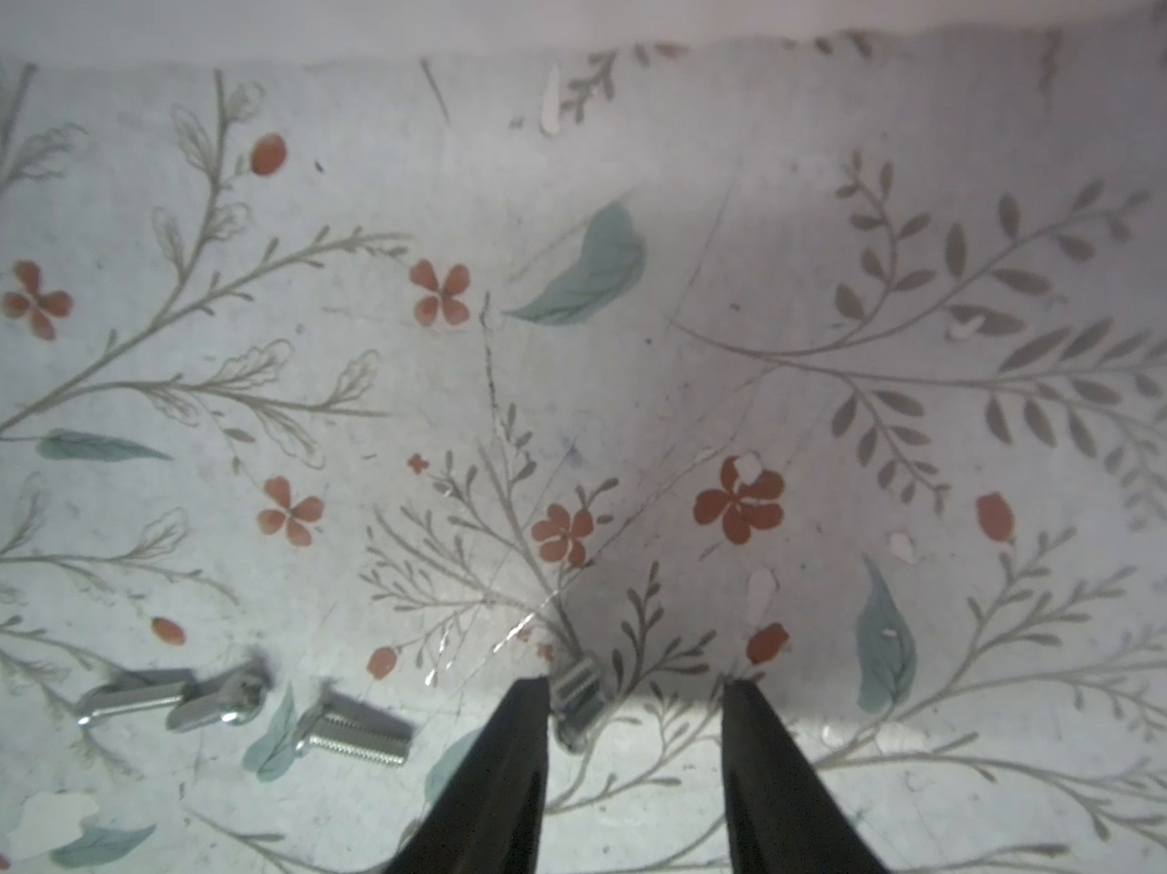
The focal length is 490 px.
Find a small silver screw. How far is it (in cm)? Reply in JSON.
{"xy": [323, 730], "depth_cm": 10.8}
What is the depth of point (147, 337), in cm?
10.0
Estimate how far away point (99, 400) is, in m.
0.10
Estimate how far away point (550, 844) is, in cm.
11.6
